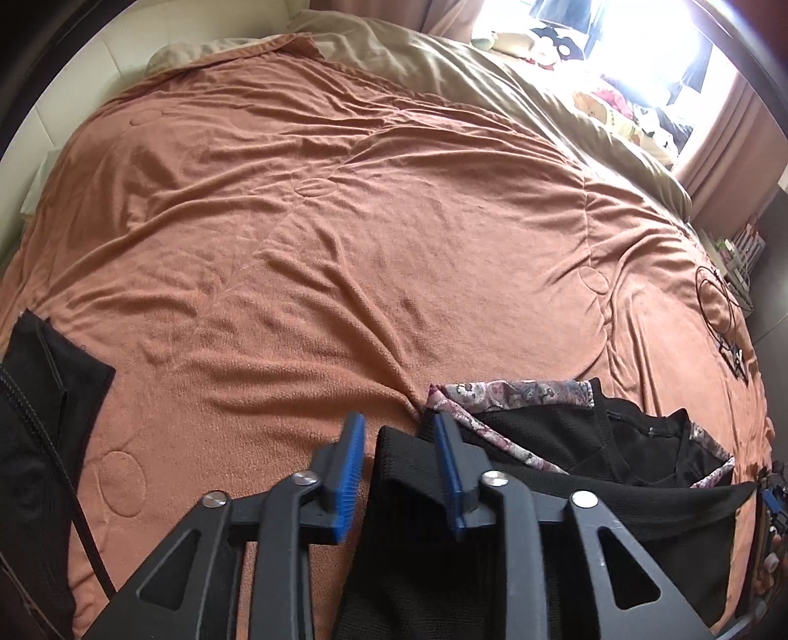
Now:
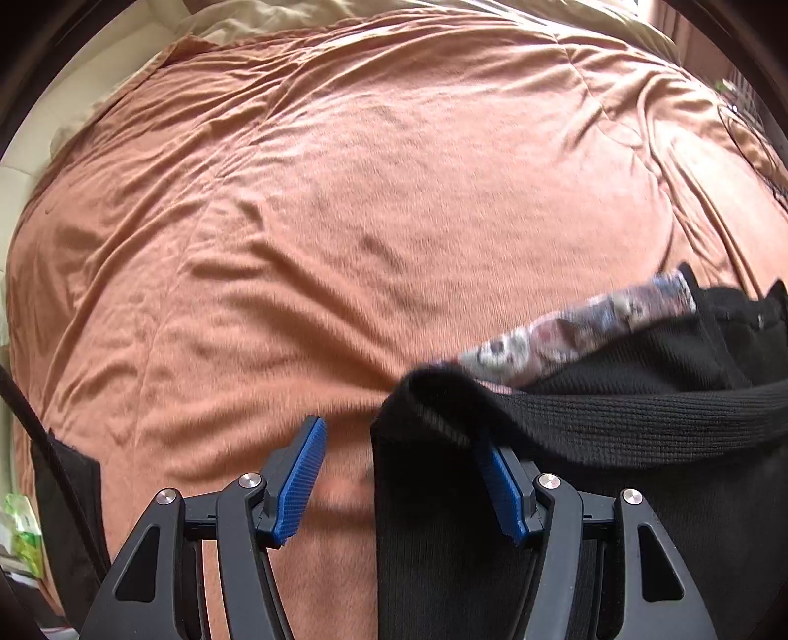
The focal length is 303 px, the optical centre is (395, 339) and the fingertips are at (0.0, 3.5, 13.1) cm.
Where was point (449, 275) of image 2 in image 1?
[449, 342]
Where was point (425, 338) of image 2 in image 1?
[426, 372]
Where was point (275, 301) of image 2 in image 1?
[340, 315]
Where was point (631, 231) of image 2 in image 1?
[568, 351]
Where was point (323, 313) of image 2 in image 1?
[371, 335]
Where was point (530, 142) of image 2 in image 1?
[525, 270]
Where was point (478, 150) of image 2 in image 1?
[489, 266]
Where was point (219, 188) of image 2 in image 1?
[299, 204]
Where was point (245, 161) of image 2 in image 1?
[325, 193]
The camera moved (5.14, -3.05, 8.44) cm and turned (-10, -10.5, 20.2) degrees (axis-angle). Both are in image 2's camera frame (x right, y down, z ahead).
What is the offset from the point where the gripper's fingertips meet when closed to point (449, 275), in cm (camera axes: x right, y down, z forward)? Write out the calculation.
Same point in image 1: (449, 342)
Lens distortion: small
Corrected for the turn = (449, 342) rotated by (10, 10.5, -20.2) degrees = (497, 258)
Parallax in x = 497 - 449 = 48 px
Pixels from centre = 497 - 395 = 102 px
Depth = (focal length · move right - pixels from centre · move ahead) / parallax = (303 · 5.14 - 102 · 8.44) / 48 = (1557.42 - 860.88) / 48 = 696.54 / 48 = 14.5 cm
Right of the camera ≈ 2.7 cm
Down from the camera ≈ -3.2 cm
Offset = (right, down, depth) - fingertips = (2.7, -3.2, 14.5) - (0.0, 3.5, 13.1) = (2.7, -6.7, 1.4) cm
Would closing now pinch that exact spot? no
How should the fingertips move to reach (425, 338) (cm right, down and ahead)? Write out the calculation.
Same point in image 1: (426, 372)
Lens distortion: small
Corrected for the turn = (426, 372) rotated by (10, 10.5, -20.2) degrees = (483, 297)
Parallax in x = 483 - 425 = 58 px
Pixels from centre = 483 - 395 = 88 px
Depth = (focal length · move right - pixels from centre · move ahead) / parallax = (303 · 5.14 - 88 · 8.44) / 58 = (1557.42 - 742.72) / 58 = 814.7 / 58 = 14.0 cm
Right of the camera = (x - centre x) · depth / focal length = (425 - 395) · 14.0 / 303 = 1.4 cm
Down from the camera = (y - centre y) · depth / focal length = (338 - 339) · 14.0 / 303 = 0.0 cm
Offset = (right, down, depth) - fingertips = (1.4, 0.0, 14.0) - (0.0, 3.5, 13.1) = (1.4, -3.5, 0.9) cm
Would closing now pinch that exact spot? no
